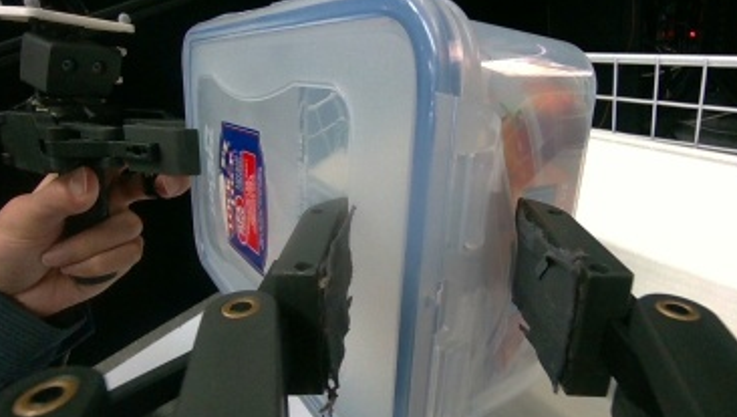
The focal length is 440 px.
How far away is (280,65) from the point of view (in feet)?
0.51

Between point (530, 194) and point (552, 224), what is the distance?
3.6cm

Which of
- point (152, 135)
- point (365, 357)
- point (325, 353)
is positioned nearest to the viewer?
point (325, 353)

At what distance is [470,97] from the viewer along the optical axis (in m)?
0.08

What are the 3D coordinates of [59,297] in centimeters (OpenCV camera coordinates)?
(-20.6, 5.9, 29.9)

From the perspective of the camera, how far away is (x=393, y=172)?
0.298 ft

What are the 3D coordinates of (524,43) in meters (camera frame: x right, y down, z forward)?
(0.042, -0.045, 0.117)

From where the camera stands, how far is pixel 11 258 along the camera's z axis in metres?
0.27

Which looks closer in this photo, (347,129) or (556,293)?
(556,293)

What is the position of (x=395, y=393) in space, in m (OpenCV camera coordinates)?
(0.006, 0.040, 0.093)

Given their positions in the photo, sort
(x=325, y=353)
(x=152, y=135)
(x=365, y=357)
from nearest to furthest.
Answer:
(x=325, y=353) → (x=365, y=357) → (x=152, y=135)

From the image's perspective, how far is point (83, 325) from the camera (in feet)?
1.05

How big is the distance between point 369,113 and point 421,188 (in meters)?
0.02

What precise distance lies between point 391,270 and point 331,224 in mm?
17

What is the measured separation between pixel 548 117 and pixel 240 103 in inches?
5.13

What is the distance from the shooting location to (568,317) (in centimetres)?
7.4

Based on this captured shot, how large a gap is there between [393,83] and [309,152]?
2.27 inches

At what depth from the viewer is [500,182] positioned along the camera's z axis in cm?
9.4

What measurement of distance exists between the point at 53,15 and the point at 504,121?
26.5cm

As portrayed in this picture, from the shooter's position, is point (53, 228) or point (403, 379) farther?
point (53, 228)

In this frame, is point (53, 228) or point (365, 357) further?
point (53, 228)

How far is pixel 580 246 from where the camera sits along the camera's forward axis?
0.258 feet

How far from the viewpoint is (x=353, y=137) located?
104 millimetres
